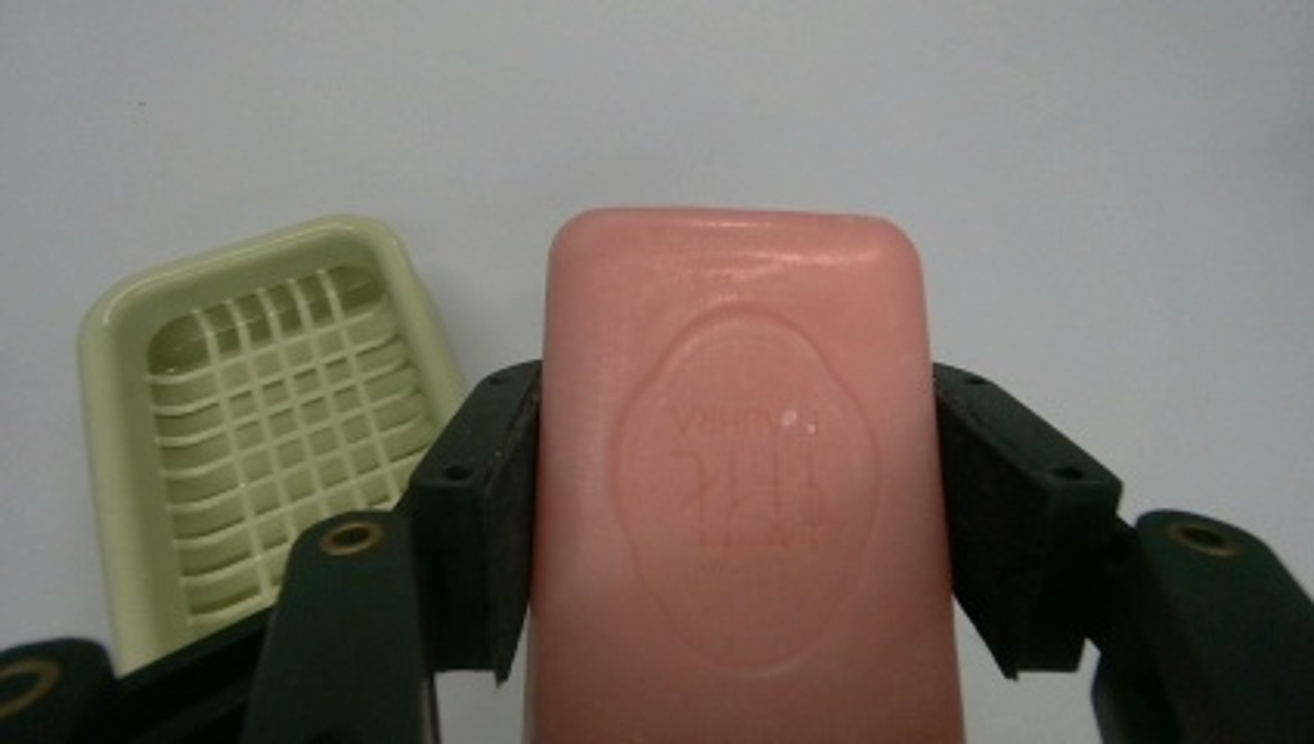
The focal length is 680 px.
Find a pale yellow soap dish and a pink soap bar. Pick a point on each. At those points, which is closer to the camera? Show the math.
Pale yellow soap dish: pixel (277, 389), depth ~ 18.5 cm
Pink soap bar: pixel (742, 618), depth ~ 6.9 cm
Depths: 6.9 < 18.5
Closer: pink soap bar
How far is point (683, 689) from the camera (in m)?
0.069
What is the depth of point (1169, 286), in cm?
24.2
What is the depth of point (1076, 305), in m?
0.236
